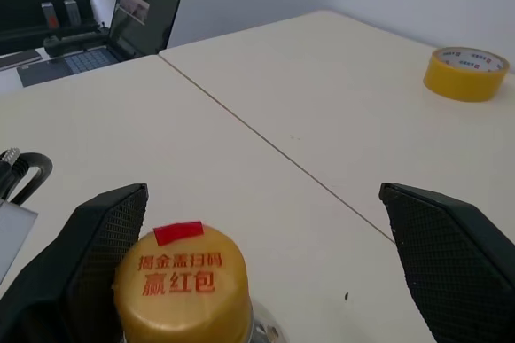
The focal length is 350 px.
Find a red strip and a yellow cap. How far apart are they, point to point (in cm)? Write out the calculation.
Red strip: at (168, 234), depth: about 7.9 cm
Yellow cap: at (183, 302), depth: about 7.0 cm
Gap across the image: about 1.3 cm
Depth gap = 7.9 - 7.0 = 0.9 cm
Distance = sqrt(gap across the image^2 + depth gap^2) = sqrt(1.3^2 + 0.9^2) = 1.6 cm
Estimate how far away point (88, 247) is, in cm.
6.4
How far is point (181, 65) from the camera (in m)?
0.56
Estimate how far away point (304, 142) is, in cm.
38.1
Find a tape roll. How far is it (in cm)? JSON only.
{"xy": [468, 74], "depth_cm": 42.3}
